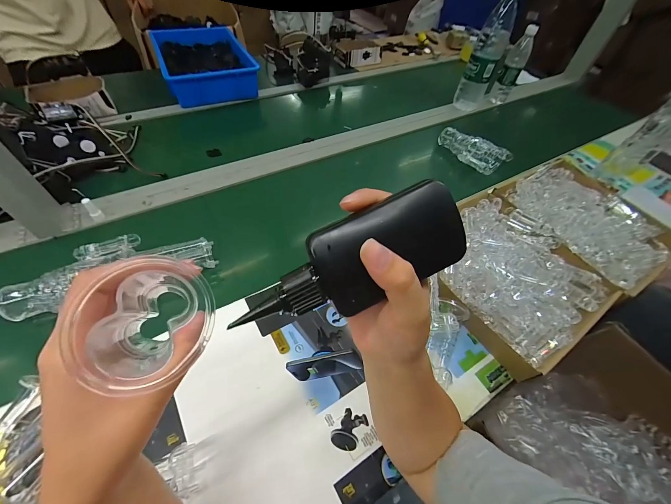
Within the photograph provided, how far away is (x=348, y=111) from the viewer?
1.44 metres

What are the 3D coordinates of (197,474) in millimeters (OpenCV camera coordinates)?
(-167, 269, 341)

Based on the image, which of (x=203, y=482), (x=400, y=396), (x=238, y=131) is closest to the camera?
(x=400, y=396)

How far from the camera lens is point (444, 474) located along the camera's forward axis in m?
0.28

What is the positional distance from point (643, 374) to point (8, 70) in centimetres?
208.3

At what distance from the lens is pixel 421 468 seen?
30.0cm

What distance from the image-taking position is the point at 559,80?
1256 millimetres

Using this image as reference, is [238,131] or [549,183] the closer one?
[549,183]

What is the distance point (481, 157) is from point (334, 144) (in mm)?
405

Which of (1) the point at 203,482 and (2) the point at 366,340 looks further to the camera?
(1) the point at 203,482

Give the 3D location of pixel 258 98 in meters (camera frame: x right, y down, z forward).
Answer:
(-0.260, -0.522, 0.957)

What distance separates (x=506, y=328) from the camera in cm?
44.6

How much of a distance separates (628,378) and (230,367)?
846mm

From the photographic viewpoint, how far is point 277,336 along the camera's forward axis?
45.8cm

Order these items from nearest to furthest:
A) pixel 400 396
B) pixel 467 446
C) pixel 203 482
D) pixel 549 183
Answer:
1. pixel 400 396
2. pixel 467 446
3. pixel 203 482
4. pixel 549 183

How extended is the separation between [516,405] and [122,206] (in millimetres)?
921

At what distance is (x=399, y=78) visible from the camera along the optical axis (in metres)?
1.40

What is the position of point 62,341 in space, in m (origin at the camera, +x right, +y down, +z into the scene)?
(-0.132, 0.043, 0.136)

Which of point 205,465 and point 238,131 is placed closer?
point 205,465

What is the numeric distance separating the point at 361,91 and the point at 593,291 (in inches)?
51.15

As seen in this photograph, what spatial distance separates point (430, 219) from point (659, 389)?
2.577 ft

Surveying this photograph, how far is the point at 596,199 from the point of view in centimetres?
67.9

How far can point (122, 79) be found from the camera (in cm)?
117.5
